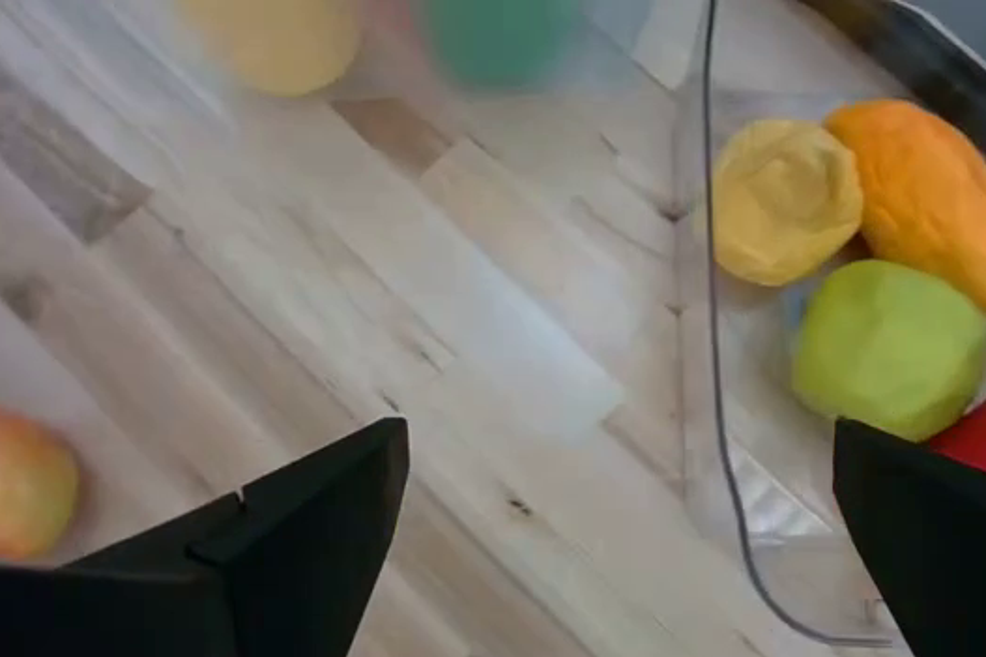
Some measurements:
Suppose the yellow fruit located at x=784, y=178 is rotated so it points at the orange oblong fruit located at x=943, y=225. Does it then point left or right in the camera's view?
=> Right.
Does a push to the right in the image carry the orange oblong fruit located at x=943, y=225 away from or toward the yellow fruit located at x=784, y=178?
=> Away from.
